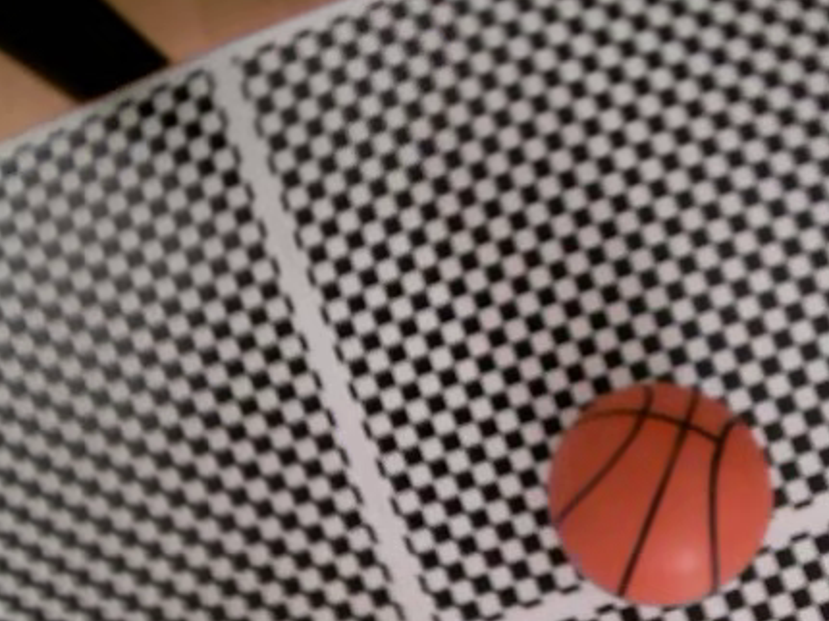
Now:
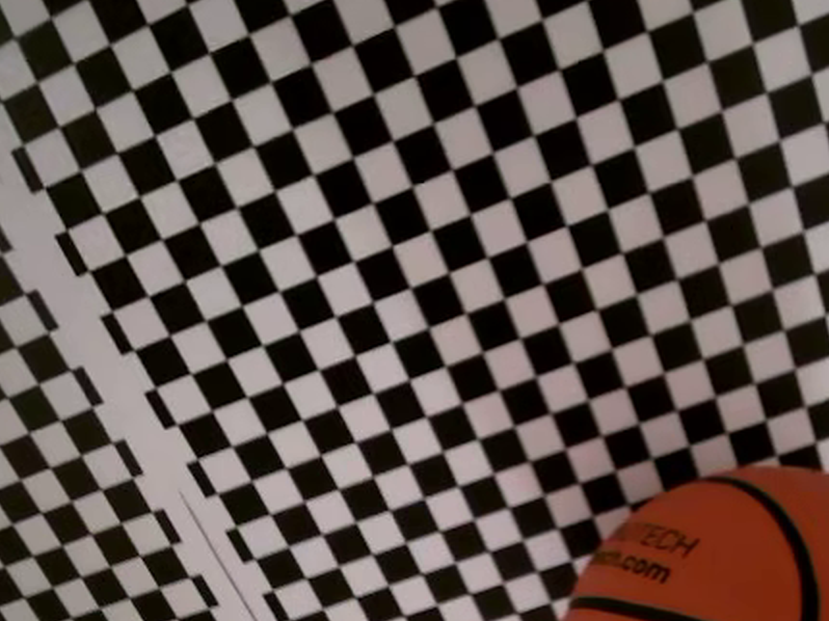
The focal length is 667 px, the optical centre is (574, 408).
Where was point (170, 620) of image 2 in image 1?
[329, 519]
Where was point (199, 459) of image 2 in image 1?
[365, 420]
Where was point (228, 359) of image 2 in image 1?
[390, 367]
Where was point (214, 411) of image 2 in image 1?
[379, 394]
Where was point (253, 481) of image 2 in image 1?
[391, 433]
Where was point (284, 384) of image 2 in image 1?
[416, 380]
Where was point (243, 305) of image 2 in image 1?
[403, 341]
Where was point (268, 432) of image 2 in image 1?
[404, 405]
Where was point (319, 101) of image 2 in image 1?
[451, 252]
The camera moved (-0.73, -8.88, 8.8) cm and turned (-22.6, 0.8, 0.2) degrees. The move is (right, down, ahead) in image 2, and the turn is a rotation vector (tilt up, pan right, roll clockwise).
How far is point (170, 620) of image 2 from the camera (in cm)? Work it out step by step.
Same point in image 1: (329, 519)
Lens distortion: small
Corrected for the turn = (329, 519) rotated by (22.6, -0.8, -0.2) degrees = (315, 253)
Disparity in y = 253 - 620 = -367 px
Pixels from centre = 253 - 408 = -155 px
Depth = (focal length × move down - pixels from centre × move ahead) / disparity = (667 × (-8.88) - (-155) × 8.8) / (-367) = (-5922.96 - (-1364)) / (-367) = -4558.96 / (-367) = 12.4 cm
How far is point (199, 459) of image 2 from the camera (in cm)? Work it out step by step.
Same point in image 1: (365, 420)
Lens distortion: small
Corrected for the turn = (365, 420) rotated by (22.6, -0.8, -0.2) degrees = (338, 145)
Disparity in y = 145 - 459 = -314 px
Pixels from centre = 145 - 408 = -263 px
Depth = (focal length × move down - pixels from centre × move ahead) / disparity = (667 × (-8.88) - (-263) × 8.8) / (-314) = (-5922.96 - (-2314.4)) / (-314) = -3608.56 / (-314) = 11.5 cm
